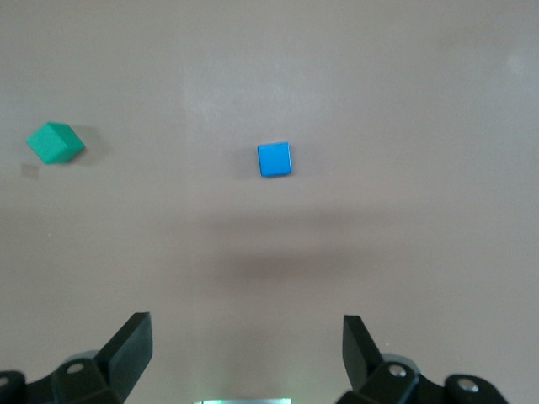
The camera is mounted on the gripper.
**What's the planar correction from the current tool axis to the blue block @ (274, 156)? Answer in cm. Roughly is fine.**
2 centimetres to the right and 9 centimetres up

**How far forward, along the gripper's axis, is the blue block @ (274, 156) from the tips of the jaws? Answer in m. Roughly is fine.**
0.37 metres

